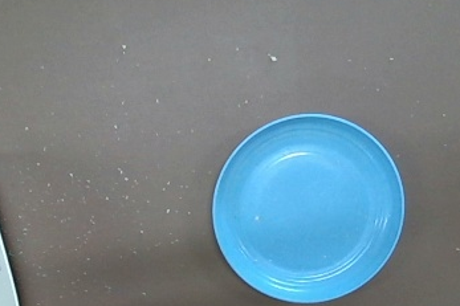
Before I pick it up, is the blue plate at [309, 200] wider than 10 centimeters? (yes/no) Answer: Yes
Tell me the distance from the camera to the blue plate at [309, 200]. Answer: 54.6 centimeters
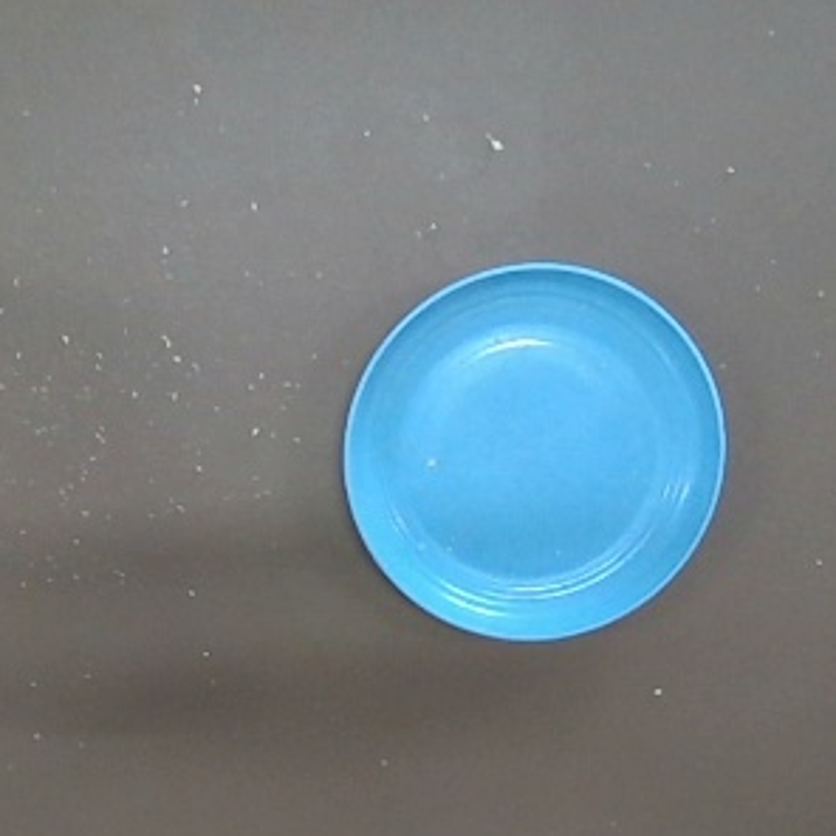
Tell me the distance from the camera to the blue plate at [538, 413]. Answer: 58.1 centimeters
